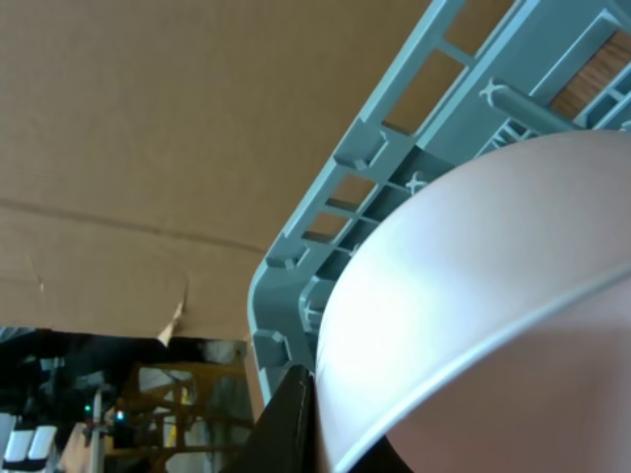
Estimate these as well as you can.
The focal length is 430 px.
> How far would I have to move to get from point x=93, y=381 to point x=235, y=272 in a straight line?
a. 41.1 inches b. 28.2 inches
a.
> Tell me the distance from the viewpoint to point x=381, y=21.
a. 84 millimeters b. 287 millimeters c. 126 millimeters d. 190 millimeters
b.
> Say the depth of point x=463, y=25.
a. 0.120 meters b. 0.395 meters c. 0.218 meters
c.
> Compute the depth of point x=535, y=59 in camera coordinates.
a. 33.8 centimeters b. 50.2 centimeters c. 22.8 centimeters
c.
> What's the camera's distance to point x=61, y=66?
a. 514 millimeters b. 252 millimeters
b.
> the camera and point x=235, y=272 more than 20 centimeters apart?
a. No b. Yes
b.
